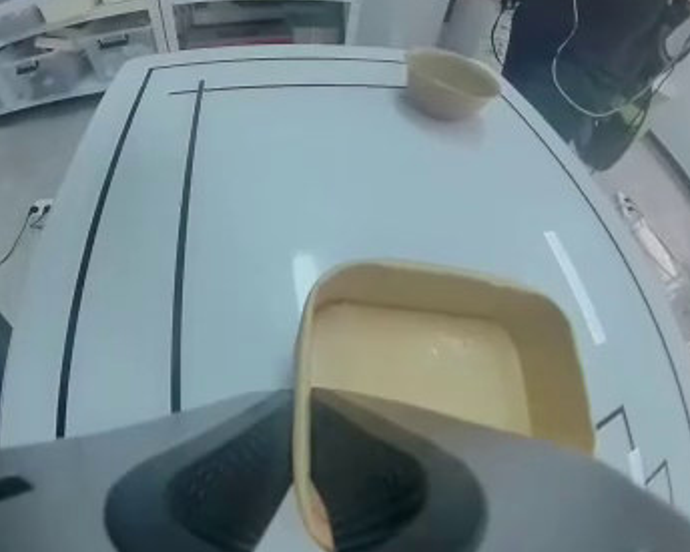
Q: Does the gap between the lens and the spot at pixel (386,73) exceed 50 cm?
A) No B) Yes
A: A
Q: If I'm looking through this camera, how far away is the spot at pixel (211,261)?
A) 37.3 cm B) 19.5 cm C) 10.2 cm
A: B
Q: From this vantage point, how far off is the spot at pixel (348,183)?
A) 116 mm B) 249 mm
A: B
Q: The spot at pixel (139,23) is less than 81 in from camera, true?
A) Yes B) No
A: A
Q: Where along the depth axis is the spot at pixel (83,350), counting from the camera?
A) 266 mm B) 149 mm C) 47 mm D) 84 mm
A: B
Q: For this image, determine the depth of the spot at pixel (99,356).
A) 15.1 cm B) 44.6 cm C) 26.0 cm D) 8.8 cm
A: A
